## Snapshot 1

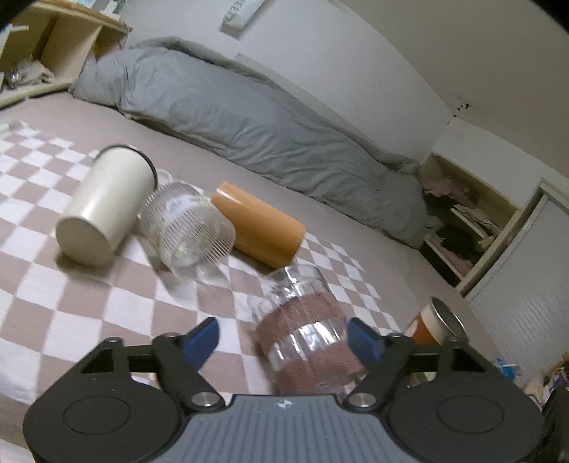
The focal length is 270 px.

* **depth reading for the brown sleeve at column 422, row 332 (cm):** 29.4
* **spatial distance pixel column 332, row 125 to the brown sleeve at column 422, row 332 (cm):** 125.7
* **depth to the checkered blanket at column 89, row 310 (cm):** 16.2
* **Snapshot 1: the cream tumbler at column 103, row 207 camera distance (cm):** 17.8
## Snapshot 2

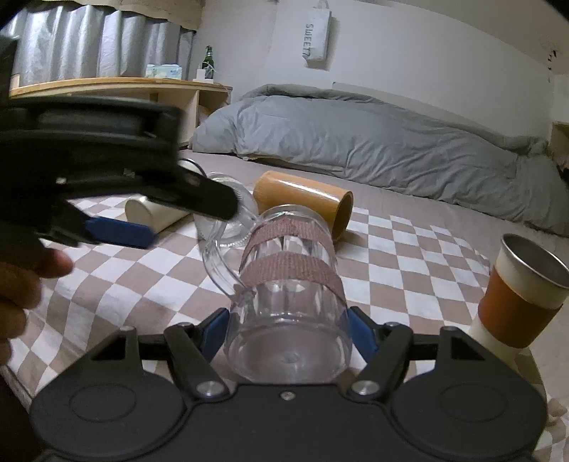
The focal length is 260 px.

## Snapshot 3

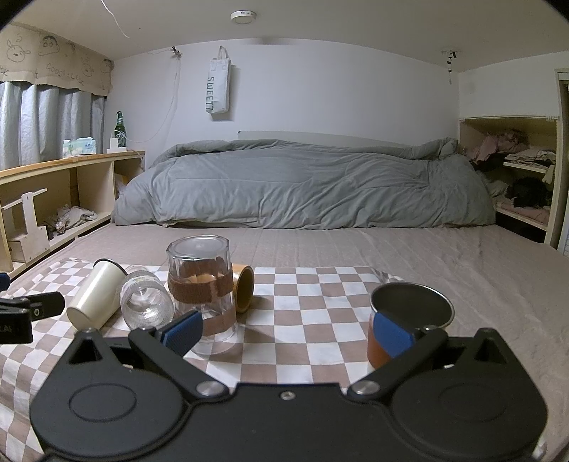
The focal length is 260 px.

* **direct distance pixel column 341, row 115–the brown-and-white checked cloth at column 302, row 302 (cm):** 126.8
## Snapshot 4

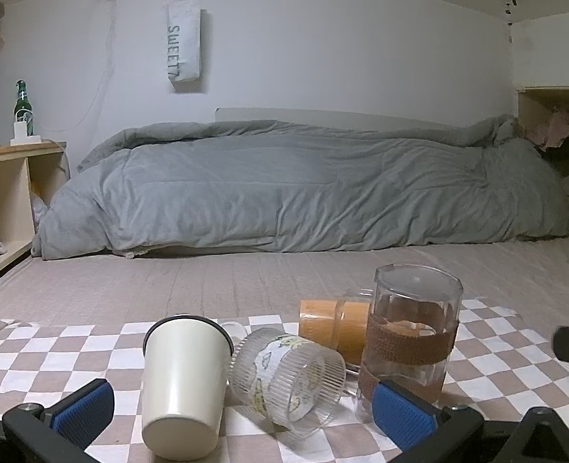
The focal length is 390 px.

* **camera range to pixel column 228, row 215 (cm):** 104.4
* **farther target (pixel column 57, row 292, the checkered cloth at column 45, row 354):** pixel column 57, row 292
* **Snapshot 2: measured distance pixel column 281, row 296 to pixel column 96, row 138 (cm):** 9.7
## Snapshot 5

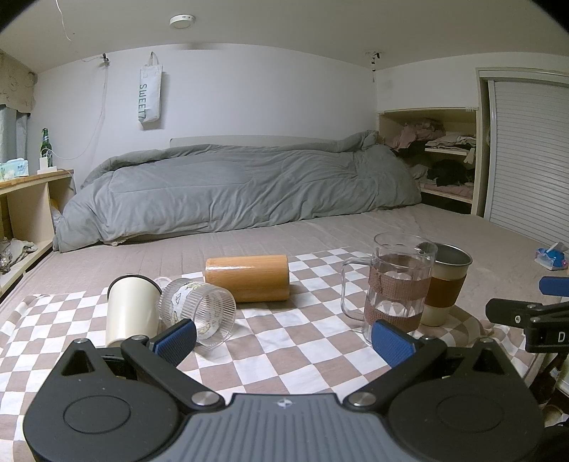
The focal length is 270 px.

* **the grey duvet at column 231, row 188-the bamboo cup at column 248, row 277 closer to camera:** bamboo cup
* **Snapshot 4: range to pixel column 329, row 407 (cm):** 31.3
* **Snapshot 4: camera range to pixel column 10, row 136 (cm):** 122.0
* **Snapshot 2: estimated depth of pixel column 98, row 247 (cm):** 26.8
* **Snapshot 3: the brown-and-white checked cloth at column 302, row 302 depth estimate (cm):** 41.2
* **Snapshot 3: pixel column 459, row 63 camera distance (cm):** 108.4
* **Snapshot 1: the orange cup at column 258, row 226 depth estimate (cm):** 31.6
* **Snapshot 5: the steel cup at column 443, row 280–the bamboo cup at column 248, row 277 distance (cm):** 26.9
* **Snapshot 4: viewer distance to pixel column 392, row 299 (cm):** 28.1
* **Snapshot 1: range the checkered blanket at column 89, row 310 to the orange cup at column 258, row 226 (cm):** 21.0
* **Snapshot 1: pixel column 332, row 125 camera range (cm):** 125.8
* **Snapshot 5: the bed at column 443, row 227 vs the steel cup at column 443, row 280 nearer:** steel cup
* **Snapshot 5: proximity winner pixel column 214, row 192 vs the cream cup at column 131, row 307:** cream cup at column 131, row 307
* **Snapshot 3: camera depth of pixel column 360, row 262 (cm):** 76.8
